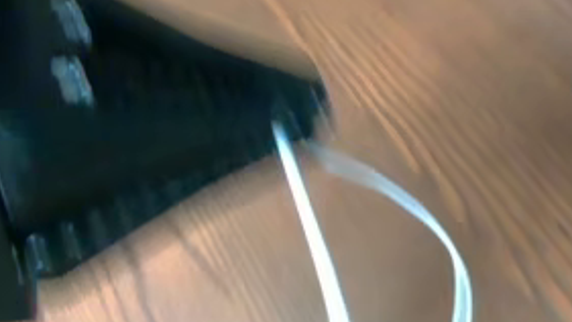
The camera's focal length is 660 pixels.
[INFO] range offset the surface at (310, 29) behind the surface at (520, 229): 0.152 m.
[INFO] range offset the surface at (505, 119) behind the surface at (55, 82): 0.387 m.
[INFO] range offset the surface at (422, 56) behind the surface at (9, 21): 0.437 m.
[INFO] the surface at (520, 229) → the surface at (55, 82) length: 0.416 m.
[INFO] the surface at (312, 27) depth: 0.638 m.
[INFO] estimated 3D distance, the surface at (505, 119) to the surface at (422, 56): 0.100 m.
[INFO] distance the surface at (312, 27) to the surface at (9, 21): 0.508 m.
